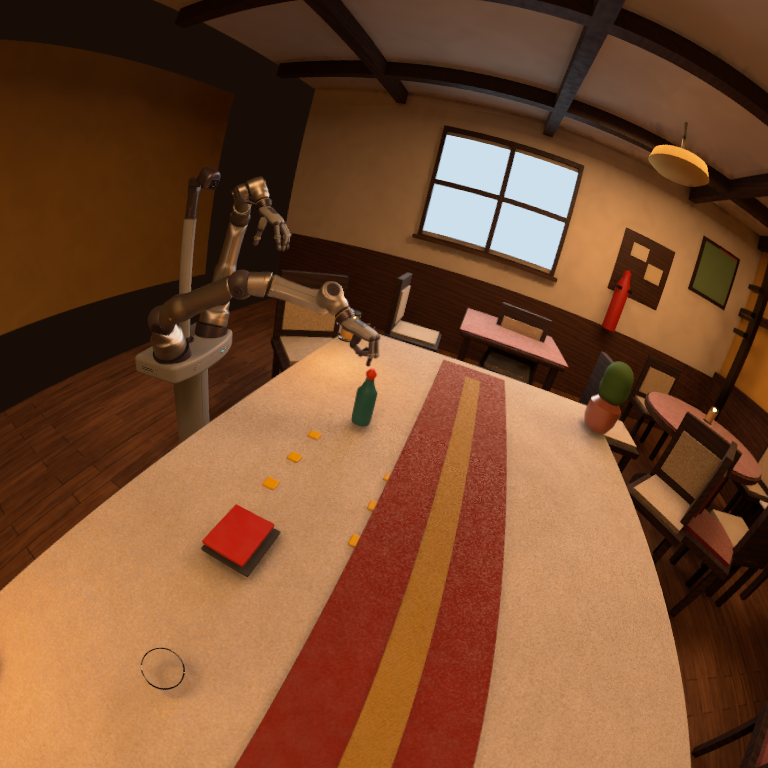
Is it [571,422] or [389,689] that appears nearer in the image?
[389,689]

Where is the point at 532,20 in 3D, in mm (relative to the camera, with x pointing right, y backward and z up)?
(965, -1277, 2363)

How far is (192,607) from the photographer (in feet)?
1.683

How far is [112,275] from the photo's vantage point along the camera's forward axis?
3.676 meters

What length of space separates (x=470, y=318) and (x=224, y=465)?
263.2 centimetres

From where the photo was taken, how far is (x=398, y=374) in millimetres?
1645

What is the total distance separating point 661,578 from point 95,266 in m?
6.516

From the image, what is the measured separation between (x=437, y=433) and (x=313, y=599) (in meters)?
0.761

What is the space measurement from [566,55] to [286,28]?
2.351 metres

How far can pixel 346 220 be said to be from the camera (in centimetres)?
421.0

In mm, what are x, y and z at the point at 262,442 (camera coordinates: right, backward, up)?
(-362, -1007, -174)

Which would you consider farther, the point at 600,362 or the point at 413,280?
the point at 413,280

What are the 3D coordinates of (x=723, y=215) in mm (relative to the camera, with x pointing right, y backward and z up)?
(4274, -2622, 2121)

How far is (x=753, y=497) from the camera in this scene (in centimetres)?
182.2

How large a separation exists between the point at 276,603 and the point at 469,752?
463mm

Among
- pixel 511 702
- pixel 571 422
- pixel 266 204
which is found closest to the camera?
pixel 511 702

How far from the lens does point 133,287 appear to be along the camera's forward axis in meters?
4.122

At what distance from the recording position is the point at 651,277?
3298 millimetres

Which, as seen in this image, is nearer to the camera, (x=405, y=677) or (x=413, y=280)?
(x=405, y=677)

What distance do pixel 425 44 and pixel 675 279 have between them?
12.483 ft

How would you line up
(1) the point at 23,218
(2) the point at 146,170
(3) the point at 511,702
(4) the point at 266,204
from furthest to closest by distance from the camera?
(2) the point at 146,170
(1) the point at 23,218
(4) the point at 266,204
(3) the point at 511,702

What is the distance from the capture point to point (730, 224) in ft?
8.595

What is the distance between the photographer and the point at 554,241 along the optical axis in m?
3.562
